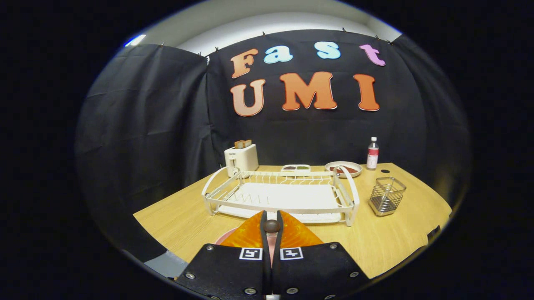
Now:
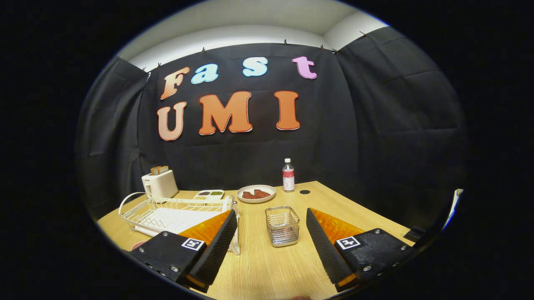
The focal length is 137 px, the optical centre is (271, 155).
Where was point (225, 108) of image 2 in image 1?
[309, 85]
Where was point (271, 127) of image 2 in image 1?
[353, 106]
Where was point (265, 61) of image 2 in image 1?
[335, 45]
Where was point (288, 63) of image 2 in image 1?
[357, 49]
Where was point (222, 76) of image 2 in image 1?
[296, 57]
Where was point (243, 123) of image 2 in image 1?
[327, 100]
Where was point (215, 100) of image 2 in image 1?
[297, 78]
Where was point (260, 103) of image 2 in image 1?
[340, 83]
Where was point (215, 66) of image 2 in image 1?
[286, 47]
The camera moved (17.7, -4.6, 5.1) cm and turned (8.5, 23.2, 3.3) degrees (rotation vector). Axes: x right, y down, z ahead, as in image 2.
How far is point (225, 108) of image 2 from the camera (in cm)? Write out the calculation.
Match in image 1: (309, 85)
Lens distortion: too large to triangulate
Depth by eye ~ 78.0 cm
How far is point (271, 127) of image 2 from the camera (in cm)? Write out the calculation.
Match in image 1: (353, 106)
Lens distortion: too large to triangulate
Depth by eye ~ 81.5 cm
